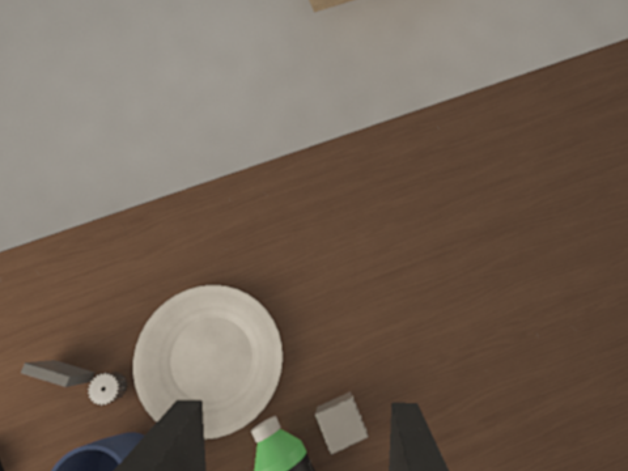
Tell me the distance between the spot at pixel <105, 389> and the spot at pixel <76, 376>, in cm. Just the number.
3.5
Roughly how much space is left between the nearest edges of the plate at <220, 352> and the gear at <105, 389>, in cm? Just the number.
1.8
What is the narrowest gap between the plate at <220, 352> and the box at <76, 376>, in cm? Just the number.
5.6
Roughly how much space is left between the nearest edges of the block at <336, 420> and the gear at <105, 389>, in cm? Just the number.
23.6
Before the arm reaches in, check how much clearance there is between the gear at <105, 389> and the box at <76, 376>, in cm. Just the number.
1.1
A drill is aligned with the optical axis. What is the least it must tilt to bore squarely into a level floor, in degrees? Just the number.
16
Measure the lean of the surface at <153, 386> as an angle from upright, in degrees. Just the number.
72
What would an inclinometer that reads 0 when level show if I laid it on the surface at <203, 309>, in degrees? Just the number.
22
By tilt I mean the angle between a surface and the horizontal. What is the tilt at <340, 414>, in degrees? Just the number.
0
